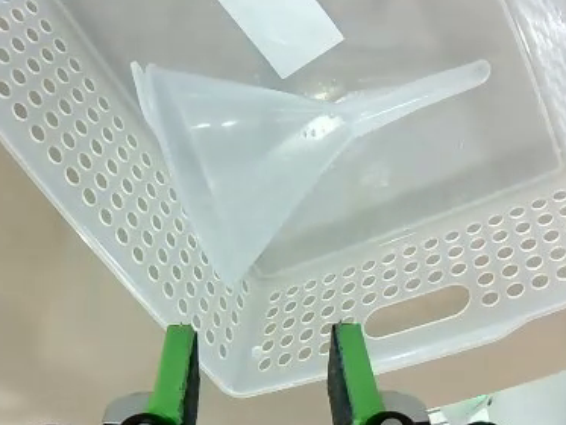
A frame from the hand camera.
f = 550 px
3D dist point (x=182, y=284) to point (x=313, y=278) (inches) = 3.1
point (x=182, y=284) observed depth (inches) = 10.6
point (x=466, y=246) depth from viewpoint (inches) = 10.4
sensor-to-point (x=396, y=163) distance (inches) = 10.7
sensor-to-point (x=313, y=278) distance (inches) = 12.2
